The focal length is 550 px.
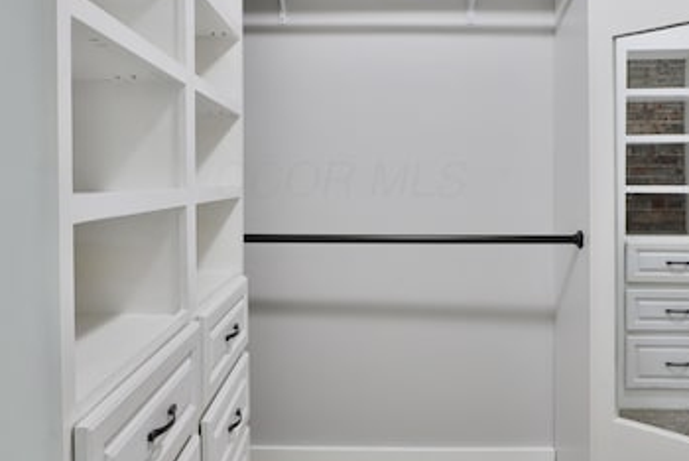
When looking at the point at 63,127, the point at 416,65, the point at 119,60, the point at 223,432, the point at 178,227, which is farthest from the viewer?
the point at 416,65

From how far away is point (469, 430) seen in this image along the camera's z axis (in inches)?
93.2

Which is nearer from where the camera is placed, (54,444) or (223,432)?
(54,444)

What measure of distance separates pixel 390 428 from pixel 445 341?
424 mm

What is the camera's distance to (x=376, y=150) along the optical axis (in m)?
2.24

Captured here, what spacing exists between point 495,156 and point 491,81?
30cm

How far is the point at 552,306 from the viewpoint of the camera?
230 centimetres

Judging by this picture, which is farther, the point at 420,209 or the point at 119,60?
the point at 420,209

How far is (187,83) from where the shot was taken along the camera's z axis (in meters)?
1.21

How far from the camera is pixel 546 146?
2.22m

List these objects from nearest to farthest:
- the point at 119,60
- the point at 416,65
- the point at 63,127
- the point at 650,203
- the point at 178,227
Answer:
the point at 63,127, the point at 119,60, the point at 178,227, the point at 650,203, the point at 416,65

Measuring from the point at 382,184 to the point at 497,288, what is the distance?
2.08ft

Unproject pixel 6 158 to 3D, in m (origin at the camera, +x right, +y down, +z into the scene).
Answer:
(-0.44, -0.10, 0.70)

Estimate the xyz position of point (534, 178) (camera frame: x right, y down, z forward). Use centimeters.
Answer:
(78, -22, 224)

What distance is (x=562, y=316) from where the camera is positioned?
2.22 m

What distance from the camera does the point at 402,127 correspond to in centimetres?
223

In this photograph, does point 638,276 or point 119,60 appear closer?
point 119,60

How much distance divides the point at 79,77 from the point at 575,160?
5.45 feet

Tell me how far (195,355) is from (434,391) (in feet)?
4.37

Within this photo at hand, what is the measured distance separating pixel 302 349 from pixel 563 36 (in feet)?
5.33

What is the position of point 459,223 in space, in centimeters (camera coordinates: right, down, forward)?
(48, -4, 227)

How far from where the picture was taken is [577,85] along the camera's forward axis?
195 centimetres

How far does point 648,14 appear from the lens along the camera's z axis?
1685 mm
